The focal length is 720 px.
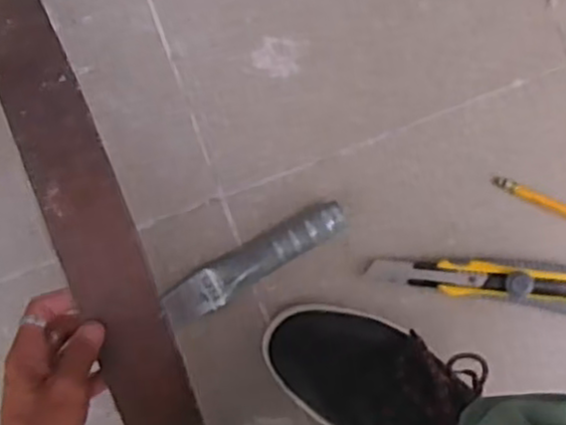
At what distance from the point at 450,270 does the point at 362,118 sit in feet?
0.477

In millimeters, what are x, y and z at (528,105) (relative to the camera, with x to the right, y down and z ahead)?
(195, -85, 633)

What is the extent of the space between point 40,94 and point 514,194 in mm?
390

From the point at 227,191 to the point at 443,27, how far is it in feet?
0.723

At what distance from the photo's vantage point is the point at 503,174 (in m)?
0.632

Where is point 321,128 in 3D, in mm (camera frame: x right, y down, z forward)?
(30, -70, 632)

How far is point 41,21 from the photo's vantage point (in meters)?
0.548

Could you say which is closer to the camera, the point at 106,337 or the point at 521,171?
the point at 106,337

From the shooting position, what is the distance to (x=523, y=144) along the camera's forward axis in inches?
24.90

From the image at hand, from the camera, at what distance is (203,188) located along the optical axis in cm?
62.3

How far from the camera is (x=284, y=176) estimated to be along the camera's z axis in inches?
24.64

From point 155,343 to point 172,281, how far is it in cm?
10.5

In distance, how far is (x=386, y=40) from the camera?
632mm

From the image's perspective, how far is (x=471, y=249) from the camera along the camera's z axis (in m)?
0.630

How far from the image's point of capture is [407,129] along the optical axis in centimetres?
62.6

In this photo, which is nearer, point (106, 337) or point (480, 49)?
point (106, 337)

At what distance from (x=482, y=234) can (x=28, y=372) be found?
0.388 meters

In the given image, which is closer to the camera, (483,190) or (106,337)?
(106,337)

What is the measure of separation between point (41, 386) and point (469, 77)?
0.421 metres

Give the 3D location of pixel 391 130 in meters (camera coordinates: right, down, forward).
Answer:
(0.087, -0.066, 0.628)

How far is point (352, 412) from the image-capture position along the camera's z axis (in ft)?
1.863
